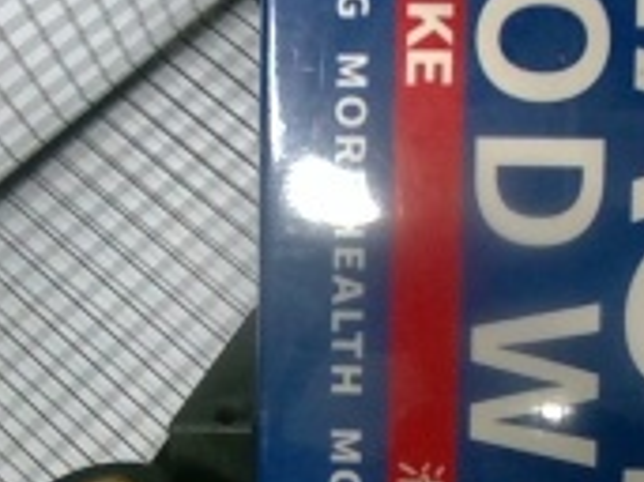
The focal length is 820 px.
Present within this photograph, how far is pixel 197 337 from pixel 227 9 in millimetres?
154

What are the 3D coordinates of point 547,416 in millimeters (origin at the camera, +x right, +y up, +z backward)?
(15, -12, -53)

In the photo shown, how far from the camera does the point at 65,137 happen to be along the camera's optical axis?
1.221 ft

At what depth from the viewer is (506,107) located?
0.05 m

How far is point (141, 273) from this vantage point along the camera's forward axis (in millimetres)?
344

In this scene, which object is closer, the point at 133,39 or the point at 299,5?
the point at 299,5

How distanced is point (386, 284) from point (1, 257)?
0.32 m

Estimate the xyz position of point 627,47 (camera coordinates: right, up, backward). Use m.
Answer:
(0.020, 0.013, -0.053)

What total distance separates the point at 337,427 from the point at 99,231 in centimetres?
30.9

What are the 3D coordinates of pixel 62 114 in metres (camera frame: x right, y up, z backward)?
(-0.106, 0.051, -0.370)

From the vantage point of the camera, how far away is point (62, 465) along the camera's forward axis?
0.32 metres

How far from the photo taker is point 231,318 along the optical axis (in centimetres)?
33.3

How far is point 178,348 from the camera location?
33.0cm

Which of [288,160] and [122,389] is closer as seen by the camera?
[288,160]

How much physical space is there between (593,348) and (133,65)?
35.2cm

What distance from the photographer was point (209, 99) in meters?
0.37

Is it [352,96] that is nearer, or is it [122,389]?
[352,96]

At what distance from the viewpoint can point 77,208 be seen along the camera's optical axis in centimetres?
35.7

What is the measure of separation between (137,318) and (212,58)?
122mm

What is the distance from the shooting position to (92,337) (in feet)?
1.10

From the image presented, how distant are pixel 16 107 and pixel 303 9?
32.0 cm
